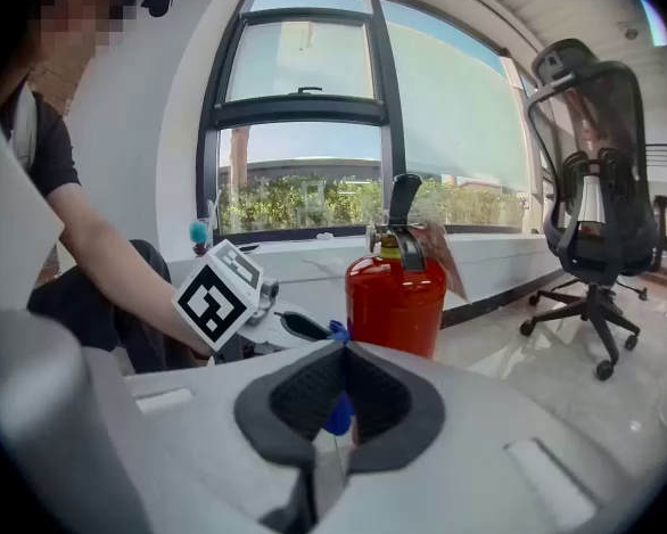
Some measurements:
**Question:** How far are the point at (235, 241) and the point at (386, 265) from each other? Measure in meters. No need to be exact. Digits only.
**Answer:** 0.77

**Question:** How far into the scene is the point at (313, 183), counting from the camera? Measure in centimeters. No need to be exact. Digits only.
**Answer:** 80

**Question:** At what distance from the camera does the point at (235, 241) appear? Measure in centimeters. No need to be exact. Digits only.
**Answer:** 74

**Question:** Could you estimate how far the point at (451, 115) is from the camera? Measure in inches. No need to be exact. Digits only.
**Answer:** 29

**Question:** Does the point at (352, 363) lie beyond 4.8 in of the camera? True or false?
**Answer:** False.

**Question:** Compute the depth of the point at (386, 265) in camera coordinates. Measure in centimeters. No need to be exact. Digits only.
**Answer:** 18

